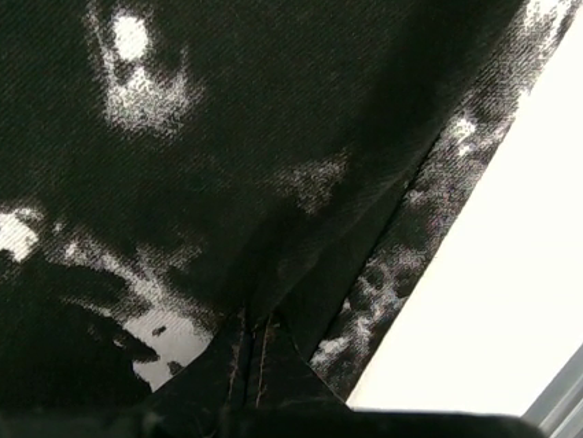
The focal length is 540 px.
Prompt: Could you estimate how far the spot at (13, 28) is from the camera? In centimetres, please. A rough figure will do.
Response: 11 cm.

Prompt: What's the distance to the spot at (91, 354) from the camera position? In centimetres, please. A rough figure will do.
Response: 15 cm.

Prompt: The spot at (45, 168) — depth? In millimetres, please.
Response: 125 mm.

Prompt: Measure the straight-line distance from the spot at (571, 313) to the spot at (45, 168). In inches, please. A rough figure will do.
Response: 6 in.

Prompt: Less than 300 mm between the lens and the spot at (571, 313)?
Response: Yes.

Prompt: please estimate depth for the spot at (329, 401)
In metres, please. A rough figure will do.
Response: 0.08 m.

